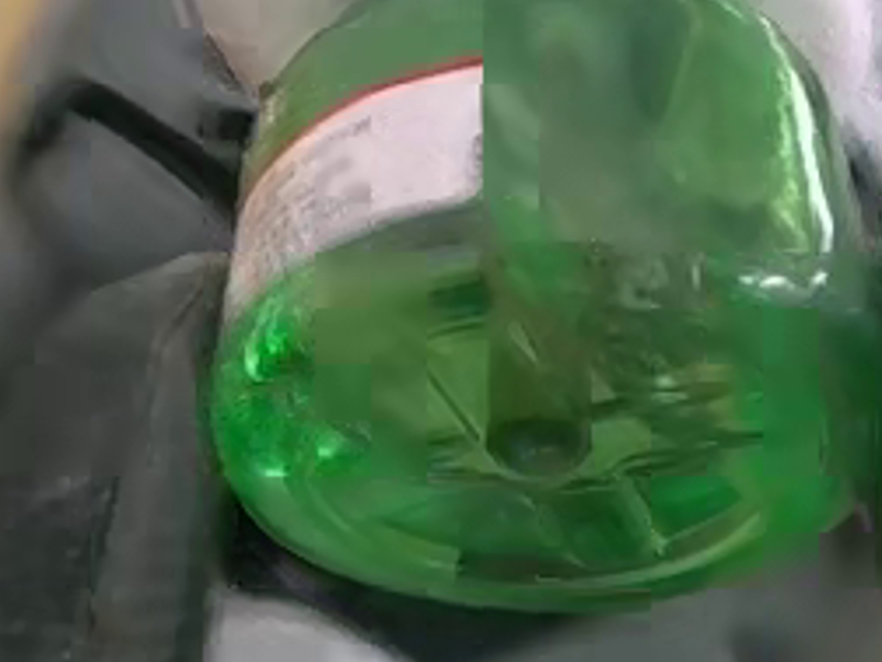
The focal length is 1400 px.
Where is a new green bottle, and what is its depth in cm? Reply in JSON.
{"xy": [554, 355], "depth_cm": 8.2}
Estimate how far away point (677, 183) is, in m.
0.081
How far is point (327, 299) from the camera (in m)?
0.081
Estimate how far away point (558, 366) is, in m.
0.082
